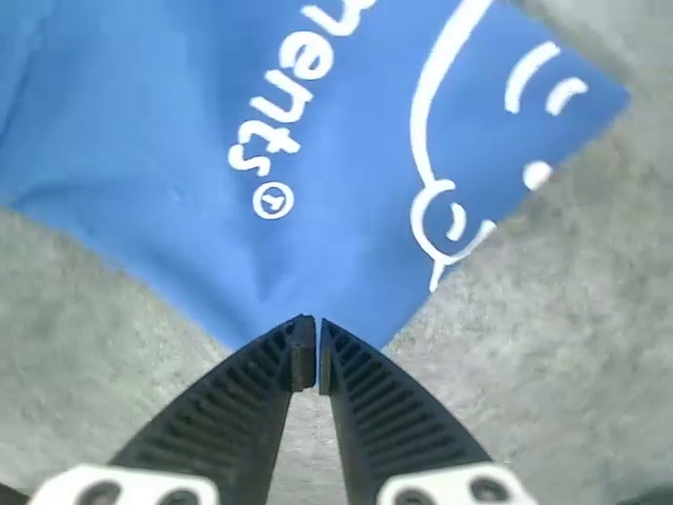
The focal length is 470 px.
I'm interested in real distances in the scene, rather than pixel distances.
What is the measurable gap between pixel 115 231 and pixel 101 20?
0.07 m

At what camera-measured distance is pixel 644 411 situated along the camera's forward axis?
221mm

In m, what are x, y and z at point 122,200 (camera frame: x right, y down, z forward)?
(-0.082, -0.019, 0.174)

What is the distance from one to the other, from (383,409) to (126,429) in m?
0.18

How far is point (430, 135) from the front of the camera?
15.8 cm

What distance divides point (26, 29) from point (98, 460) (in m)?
0.19

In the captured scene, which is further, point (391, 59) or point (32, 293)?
point (32, 293)

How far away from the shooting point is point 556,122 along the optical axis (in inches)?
6.08

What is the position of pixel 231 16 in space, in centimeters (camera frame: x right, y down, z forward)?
(-3.6, -7.4, 14.9)

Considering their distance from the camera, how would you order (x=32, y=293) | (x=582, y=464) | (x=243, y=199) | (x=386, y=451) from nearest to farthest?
(x=386, y=451)
(x=243, y=199)
(x=32, y=293)
(x=582, y=464)

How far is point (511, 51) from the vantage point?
148 mm

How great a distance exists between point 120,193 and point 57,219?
0.096 ft

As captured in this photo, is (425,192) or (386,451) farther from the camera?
(425,192)

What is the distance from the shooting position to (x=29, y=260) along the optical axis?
190 millimetres

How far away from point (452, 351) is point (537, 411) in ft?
0.18

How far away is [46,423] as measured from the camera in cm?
21.5

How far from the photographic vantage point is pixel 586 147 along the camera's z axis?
17.1cm

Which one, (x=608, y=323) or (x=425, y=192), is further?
(x=608, y=323)

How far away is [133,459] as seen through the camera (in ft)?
0.26

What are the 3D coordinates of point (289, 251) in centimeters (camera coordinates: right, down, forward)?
(-2.0, 0.0, 16.8)

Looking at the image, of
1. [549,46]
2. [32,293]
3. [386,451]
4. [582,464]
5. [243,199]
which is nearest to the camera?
[386,451]

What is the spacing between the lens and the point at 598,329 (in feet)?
0.67

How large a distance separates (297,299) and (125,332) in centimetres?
8.5
